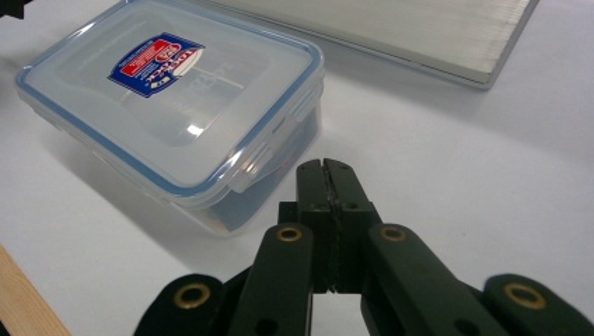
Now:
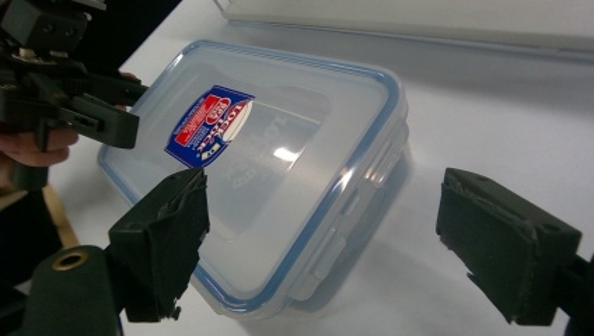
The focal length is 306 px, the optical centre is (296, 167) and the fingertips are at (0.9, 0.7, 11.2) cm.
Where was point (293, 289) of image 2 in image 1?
[231, 181]
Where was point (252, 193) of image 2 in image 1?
[200, 114]
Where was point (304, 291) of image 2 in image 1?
[239, 186]
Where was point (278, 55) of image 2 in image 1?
[224, 19]
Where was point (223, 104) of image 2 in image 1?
[173, 48]
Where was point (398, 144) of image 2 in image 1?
[315, 95]
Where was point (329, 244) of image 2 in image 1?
[260, 154]
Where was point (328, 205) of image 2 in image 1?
[263, 125]
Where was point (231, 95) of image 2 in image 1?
[182, 42]
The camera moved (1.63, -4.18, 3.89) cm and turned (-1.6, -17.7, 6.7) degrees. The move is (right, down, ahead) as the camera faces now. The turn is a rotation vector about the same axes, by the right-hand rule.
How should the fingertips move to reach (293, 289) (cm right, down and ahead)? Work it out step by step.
Same point in image 1: (231, 181)
Lens distortion: small
Without the rotation = (231, 181) rotated by (1.6, 17.7, -6.7) degrees = (328, 174)
Parallax in y = 174 - 289 = -115 px
Pixels from centre = 174 - 167 = 7 px
Depth = (focal length · move down - pixels from centre · move ahead) / parallax = (306 · (-4.18) - 7 · 3.89) / (-115) = (-1279.08 - 27.23) / (-115) = -1306.31 / (-115) = 11.4 cm
Right of the camera = (x - centre x) · depth / focal length = (293 - 296) · 11.4 / 306 = -0.1 cm
Down from the camera = (y - centre y) · depth / focal length = (289 - 167) · 11.4 / 306 = 4.5 cm
From the fingertips = (right, down, depth) - fingertips = (-0.1, 4.5, 11.4) - (0.9, 0.7, 11.2) = (-1.0, 3.8, 0.2) cm
Between the fingers? no
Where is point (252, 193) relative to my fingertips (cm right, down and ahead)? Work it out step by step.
Same point in image 1: (200, 114)
Lens distortion: small
Without the rotation = (200, 114) rotated by (1.6, 17.7, -6.7) degrees = (291, 114)
Parallax in y = 114 - 193 = -79 px
Pixels from centre = 114 - 167 = -53 px
Depth = (focal length · move down - pixels from centre · move ahead) / parallax = (306 · (-4.18) - (-53) · 3.89) / (-79) = (-1279.08 - (-206.17)) / (-79) = -1072.91 / (-79) = 13.6 cm
Right of the camera = (x - centre x) · depth / focal length = (252 - 296) · 13.6 / 306 = -2.0 cm
Down from the camera = (y - centre y) · depth / focal length = (193 - 167) · 13.6 / 306 = 1.2 cm
From the fingertips = (right, down, depth) - fingertips = (-2.0, 1.2, 13.6) - (0.9, 0.7, 11.2) = (-2.9, 0.5, 2.4) cm
Between the fingers? no
